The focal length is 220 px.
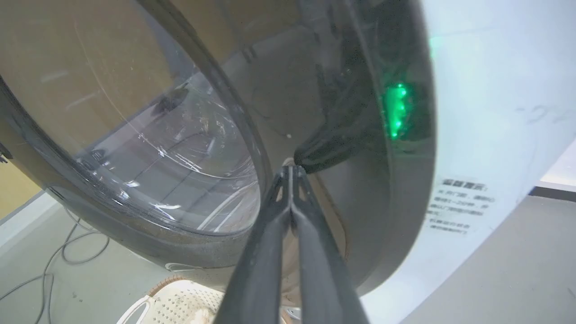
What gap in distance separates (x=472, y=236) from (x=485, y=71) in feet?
0.377

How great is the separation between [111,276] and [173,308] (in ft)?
0.985

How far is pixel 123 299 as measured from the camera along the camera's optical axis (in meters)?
0.552

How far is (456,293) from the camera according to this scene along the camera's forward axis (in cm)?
49.5

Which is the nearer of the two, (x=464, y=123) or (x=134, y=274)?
(x=464, y=123)

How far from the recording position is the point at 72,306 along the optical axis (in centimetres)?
54.8

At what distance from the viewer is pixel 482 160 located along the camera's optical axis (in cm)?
11.2

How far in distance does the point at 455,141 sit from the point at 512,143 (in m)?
0.025

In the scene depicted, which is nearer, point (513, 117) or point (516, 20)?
point (516, 20)

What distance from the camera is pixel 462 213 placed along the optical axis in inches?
5.40

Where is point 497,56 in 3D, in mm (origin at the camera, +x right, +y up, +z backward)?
(83, 41, -82)

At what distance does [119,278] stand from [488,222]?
0.806 meters

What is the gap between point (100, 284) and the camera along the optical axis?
0.588m

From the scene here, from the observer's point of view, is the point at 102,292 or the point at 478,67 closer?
the point at 478,67

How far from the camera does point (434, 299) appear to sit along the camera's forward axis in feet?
1.614

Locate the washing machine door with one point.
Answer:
[179, 135]

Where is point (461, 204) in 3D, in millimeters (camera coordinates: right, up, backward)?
(107, -27, -133)

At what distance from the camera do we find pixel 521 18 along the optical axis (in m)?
0.073
